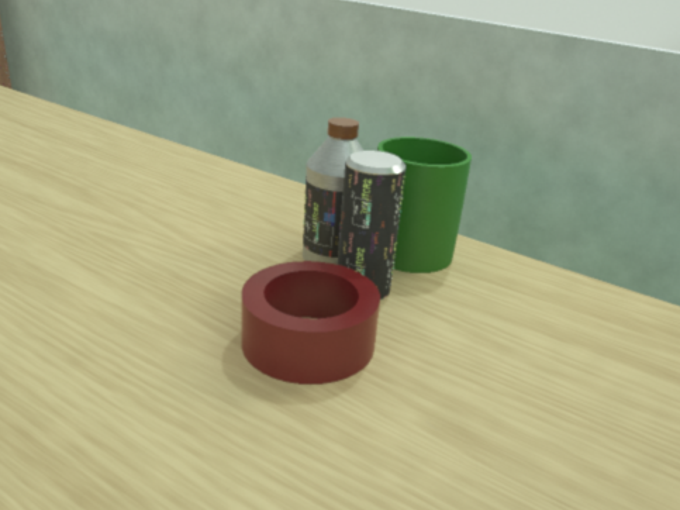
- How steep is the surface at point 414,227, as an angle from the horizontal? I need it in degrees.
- About 89°
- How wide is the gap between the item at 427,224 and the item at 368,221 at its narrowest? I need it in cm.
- About 3.2 cm
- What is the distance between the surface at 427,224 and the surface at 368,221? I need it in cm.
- About 9.9 cm
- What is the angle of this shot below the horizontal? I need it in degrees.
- About 27°
